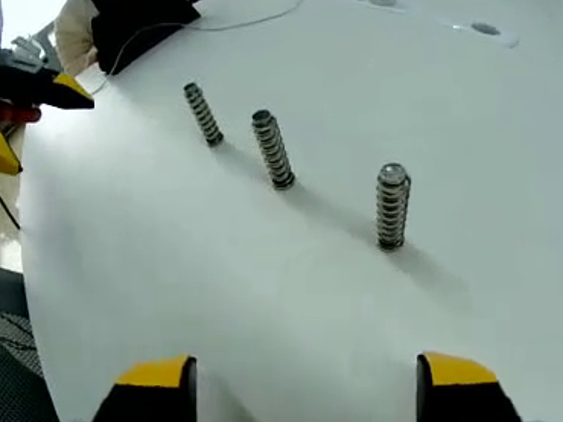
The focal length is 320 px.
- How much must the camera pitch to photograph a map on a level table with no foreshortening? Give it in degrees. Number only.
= 39
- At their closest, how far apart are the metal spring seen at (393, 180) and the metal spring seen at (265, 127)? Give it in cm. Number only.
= 7
